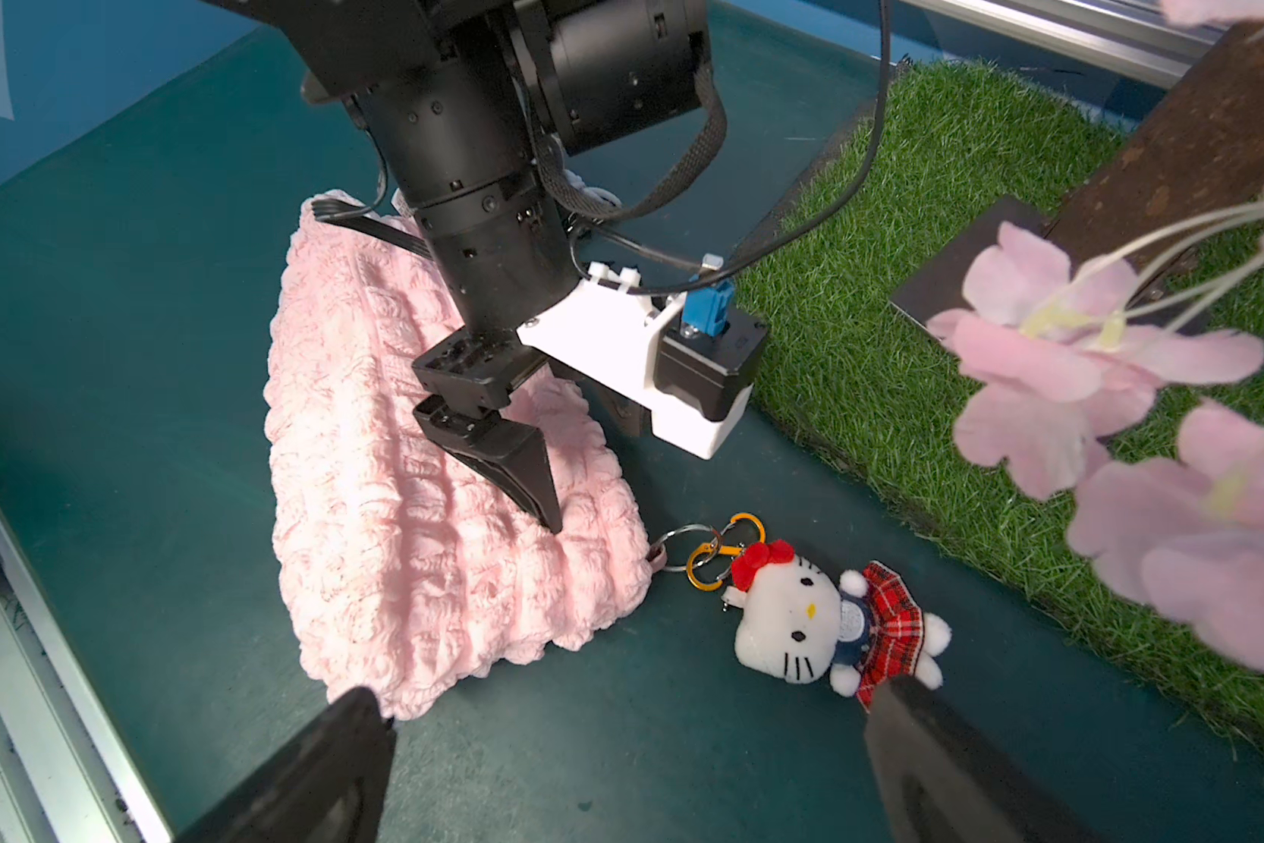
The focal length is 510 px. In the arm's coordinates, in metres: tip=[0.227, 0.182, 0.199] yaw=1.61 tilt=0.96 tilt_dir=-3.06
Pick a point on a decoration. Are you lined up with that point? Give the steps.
Decoration: pixel (801, 623)
Spot straight below the gripper: (635, 731)
Error right in the picture ≈ 0.084 m
Error up in the picture ≈ 0.046 m
Picture right, in the arm's axes = (cos(yaw), sin(yaw)) = (cos(1.61), sin(1.61)) = (-0.039, 0.999)
Picture up, in the arm's axes = (-sin(yaw), cos(yaw)) = (-0.999, -0.039)
Move = error right × picture right + error up × picture up = 0.084 × (-0.039, 0.999) + 0.046 × (-0.999, -0.039) = (-0.049, 0.082) m
Goal = tip + move = (0.227, 0.182) + (-0.049, 0.082) = (0.178, 0.264) m
Length of the move = √((-0.049)² + 0.082²) = 0.096 m
Lined up (within 0.02 m)? 0.096 ≥ 0.02, so no
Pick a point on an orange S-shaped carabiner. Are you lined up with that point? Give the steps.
Orange S-shaped carabiner: pixel (723, 551)
Spot straight below the gripper: (635, 731)
Error right in the picture ≈ 0.052 m
Error up in the picture ≈ 0.087 m
Picture right, in the arm's axes = (cos(yaw), sin(yaw)) = (cos(1.61), sin(1.61)) = (-0.039, 0.999)
Picture up, in the arm's axes = (-sin(yaw), cos(yaw)) = (-0.999, -0.039)
Move = error right × picture right + error up × picture up = 0.052 × (-0.039, 0.999) + 0.087 × (-0.999, -0.039) = (-0.089, 0.049) m
Goal = tip + move = (0.227, 0.182) + (-0.089, 0.049) = (0.138, 0.231) m
Length of the move = √((-0.089)² + 0.049²) = 0.102 m
Lined up (within 0.02 m)? 0.102 ≥ 0.02, so no
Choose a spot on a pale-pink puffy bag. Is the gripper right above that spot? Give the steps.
Pale-pink puffy bag: pixel (399, 536)
Spot straight below the gripper: (635, 731)
Error right in the picture ≈ -0.108 m
Error up in the picture ≈ 0.073 m
Picture right, in the arm's axes = (cos(yaw), sin(yaw)) = (cos(1.61), sin(1.61)) = (-0.039, 0.999)
Picture up, in the arm's axes = (-sin(yaw), cos(yaw)) = (-0.999, -0.039)
Move = error right × picture right + error up × picture up = -0.108 × (-0.039, 0.999) + 0.073 × (-0.999, -0.039) = (-0.069, -0.111) m
Goal = tip + move = (0.227, 0.182) + (-0.069, -0.111) = (0.158, 0.071) m
Length of the move = √((-0.069)² + (-0.111)²) = 0.131 m
Lined up (within 0.02 m)? 0.131 ≥ 0.02, so no
